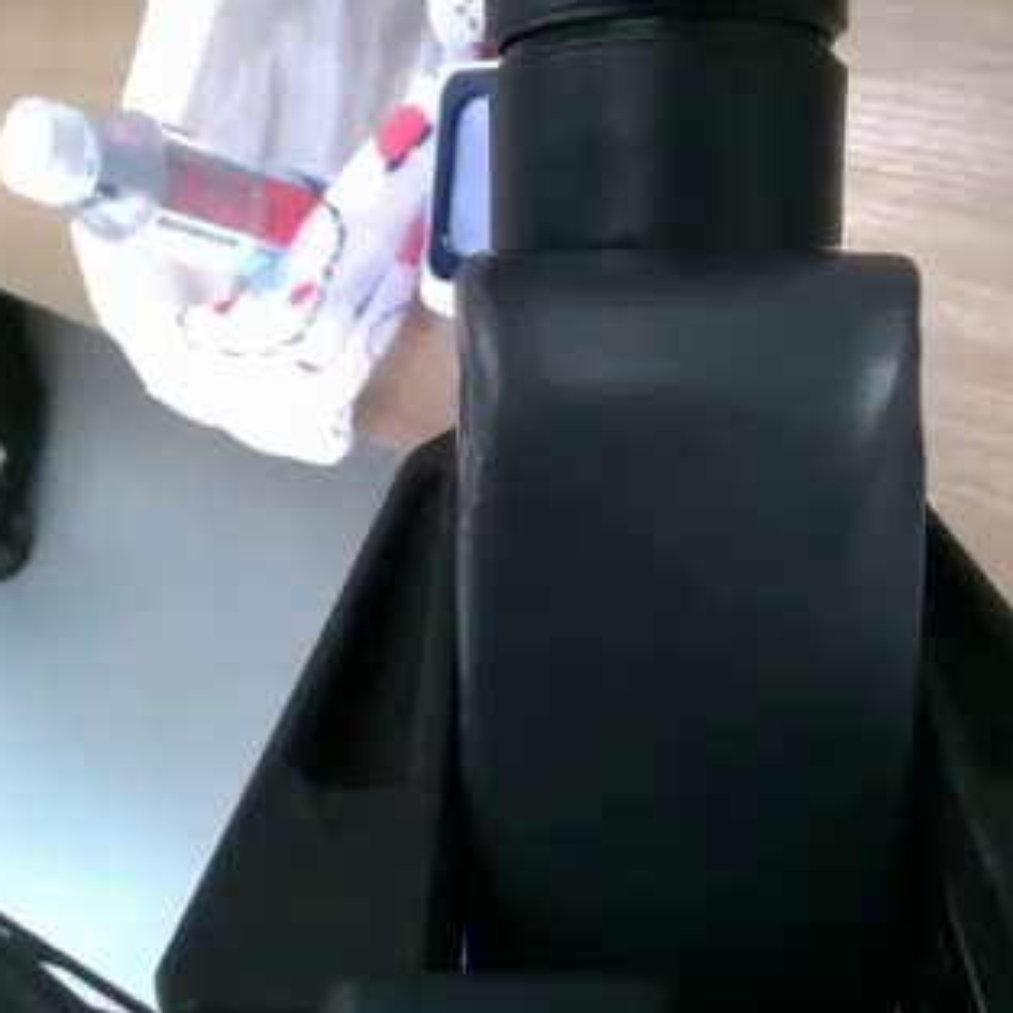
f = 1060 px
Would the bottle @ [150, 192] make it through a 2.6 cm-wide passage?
No.
